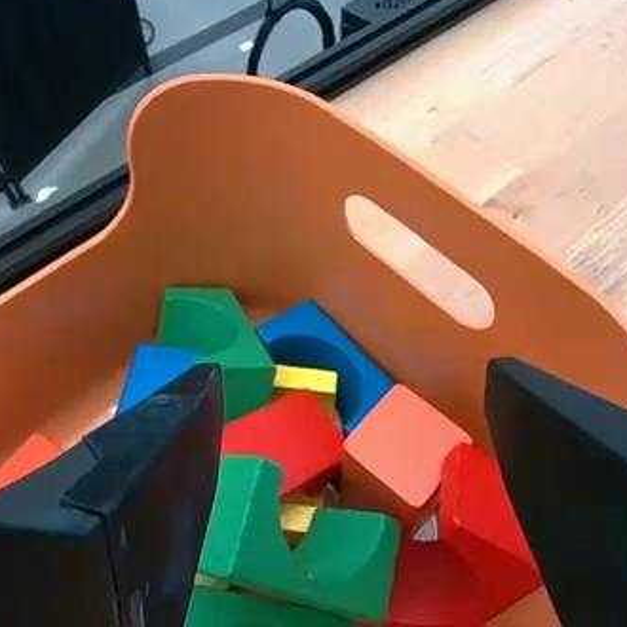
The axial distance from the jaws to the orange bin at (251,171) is 12.2 cm.
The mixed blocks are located 9.9 cm from the end effector's fingertips.
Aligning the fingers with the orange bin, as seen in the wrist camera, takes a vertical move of 2.1 cm up.
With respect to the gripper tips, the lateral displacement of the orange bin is 2.5 cm to the left.
